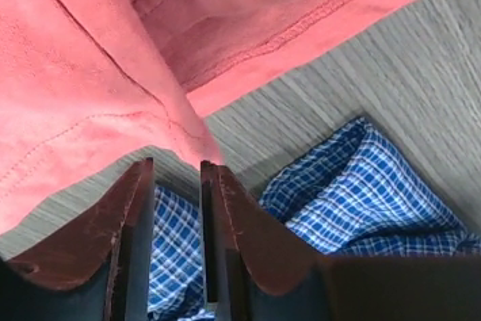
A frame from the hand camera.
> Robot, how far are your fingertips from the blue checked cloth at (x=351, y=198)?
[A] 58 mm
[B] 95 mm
[B]
